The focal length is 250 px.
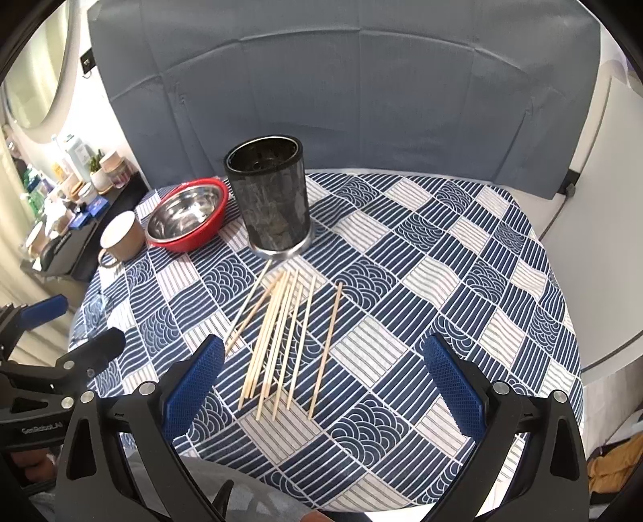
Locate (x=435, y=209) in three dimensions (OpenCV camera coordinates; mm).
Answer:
(228, -115, 444)

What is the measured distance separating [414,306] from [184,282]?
369mm

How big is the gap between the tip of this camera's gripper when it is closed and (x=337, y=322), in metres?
0.201

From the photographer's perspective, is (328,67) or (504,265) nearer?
(328,67)

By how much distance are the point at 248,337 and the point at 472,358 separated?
1.025ft

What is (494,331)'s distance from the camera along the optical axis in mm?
292

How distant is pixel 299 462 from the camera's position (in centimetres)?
22.0

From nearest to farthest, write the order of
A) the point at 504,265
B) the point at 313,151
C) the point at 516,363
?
the point at 516,363 → the point at 504,265 → the point at 313,151

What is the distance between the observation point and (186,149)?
478mm

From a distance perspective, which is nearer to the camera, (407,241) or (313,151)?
(407,241)

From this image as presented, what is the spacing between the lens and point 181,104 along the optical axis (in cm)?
37.8

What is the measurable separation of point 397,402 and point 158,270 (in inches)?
17.77

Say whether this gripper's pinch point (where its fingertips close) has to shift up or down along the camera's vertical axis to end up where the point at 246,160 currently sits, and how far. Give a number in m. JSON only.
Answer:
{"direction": "up", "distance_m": 0.193}

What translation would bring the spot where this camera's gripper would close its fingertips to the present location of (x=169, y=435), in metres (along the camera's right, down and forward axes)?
(-0.049, 0.017, -0.075)

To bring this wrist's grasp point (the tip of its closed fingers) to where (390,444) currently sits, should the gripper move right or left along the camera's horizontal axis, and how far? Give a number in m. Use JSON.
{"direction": "right", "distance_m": 0.080}

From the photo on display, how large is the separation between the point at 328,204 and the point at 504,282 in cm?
35.8

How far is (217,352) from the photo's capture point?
10.2 centimetres

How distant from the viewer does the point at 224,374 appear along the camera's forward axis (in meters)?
0.288

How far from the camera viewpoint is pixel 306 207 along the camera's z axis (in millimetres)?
361

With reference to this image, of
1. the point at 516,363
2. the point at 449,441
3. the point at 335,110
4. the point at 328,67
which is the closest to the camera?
the point at 449,441

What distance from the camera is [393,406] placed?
25.4 cm

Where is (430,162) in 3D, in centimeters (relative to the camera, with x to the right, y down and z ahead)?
(24.4, -23.5, 47.6)

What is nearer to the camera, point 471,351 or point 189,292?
point 471,351

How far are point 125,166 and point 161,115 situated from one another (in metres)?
0.199

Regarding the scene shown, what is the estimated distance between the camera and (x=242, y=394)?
0.270m

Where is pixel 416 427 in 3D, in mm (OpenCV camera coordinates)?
(115, 191, 234)

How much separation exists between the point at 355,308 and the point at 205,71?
0.511 metres
